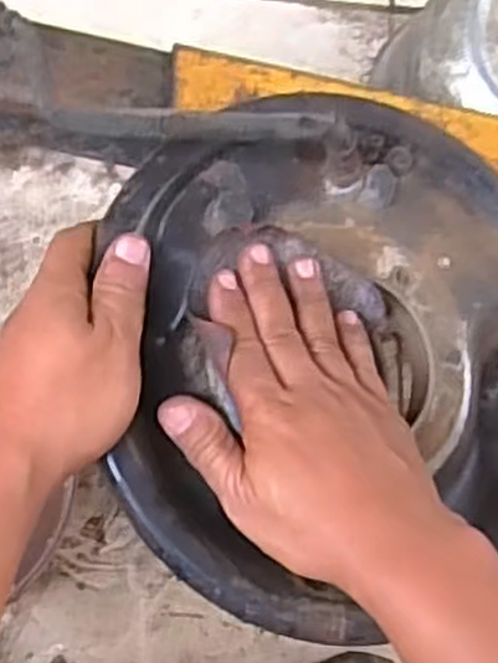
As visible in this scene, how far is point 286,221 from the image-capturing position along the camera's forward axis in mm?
454

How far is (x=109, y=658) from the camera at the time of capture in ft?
2.158

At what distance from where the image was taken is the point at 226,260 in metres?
0.436

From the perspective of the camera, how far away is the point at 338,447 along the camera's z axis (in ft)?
1.217

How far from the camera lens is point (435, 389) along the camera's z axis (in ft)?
1.520

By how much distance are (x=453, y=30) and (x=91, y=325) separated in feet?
1.620

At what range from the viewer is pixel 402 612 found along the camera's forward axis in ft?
1.101

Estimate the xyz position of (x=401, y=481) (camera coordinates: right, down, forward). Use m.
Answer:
(0.063, 0.063, 0.368)

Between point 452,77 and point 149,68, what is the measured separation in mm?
257

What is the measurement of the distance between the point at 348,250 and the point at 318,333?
57mm

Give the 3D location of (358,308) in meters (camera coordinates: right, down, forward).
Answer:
(0.054, -0.009, 0.461)

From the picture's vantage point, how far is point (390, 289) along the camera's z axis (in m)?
0.470

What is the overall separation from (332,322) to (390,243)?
6.3 centimetres

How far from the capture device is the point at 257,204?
1.483 feet

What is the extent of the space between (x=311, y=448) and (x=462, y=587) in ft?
0.272

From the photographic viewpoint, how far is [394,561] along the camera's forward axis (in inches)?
13.42

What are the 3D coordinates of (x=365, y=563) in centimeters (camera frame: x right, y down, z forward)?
(4.6, 9.3, 34.5)
